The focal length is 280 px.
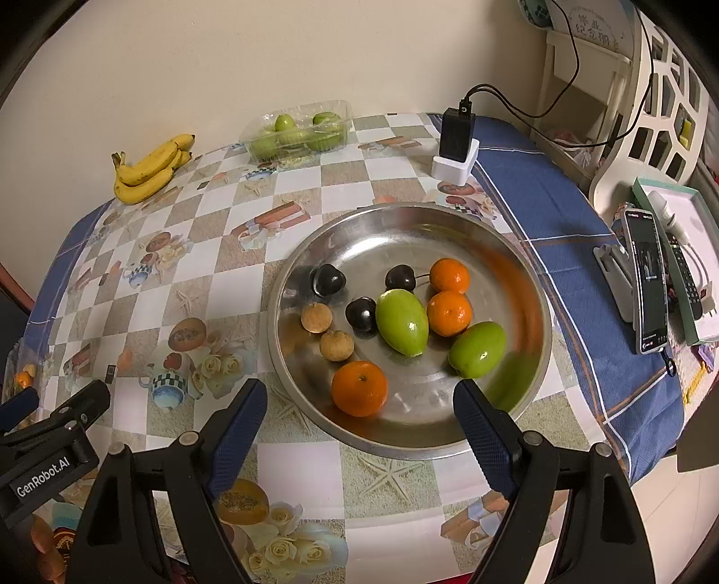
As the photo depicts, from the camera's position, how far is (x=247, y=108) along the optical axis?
1.396 feet

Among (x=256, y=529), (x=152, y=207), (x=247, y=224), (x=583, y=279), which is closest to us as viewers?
(x=256, y=529)

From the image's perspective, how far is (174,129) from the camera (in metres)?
0.413

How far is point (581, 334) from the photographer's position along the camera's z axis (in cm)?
21.2

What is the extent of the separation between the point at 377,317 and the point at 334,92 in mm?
494

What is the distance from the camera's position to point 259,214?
1.086ft

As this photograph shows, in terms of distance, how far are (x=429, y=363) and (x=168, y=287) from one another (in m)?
0.315

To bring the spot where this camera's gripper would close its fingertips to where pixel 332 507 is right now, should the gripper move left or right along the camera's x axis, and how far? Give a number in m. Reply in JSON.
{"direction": "left", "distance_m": 0.020}

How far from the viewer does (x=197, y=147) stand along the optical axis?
0.469 meters

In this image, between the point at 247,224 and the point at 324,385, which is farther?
the point at 247,224

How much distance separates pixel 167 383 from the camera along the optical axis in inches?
8.76

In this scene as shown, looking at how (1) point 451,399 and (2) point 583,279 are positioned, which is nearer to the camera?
(1) point 451,399

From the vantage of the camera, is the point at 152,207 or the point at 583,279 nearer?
the point at 583,279

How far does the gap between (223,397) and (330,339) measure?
11.3cm

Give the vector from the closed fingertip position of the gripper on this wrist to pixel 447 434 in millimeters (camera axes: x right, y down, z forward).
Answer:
(62, 53, 45)

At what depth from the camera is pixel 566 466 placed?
0.055 m

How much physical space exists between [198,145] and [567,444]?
78.5 centimetres

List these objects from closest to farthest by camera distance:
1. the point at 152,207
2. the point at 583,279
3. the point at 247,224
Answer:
the point at 583,279 < the point at 247,224 < the point at 152,207

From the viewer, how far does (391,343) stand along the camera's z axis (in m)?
0.209

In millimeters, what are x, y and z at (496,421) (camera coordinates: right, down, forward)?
(46, 38, 78)

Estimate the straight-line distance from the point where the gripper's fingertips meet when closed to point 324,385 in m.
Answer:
0.089

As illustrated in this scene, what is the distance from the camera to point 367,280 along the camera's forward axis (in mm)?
262

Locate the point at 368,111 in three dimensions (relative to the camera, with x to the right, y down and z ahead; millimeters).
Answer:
(22, -411, 467)

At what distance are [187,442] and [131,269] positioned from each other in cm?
40.1

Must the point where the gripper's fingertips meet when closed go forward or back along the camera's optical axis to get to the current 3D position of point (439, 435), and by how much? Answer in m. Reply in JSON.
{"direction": "forward", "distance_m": 0.046}

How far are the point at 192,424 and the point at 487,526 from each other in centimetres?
25.9

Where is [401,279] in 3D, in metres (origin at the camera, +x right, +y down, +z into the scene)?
(0.038, -0.026, 0.241)
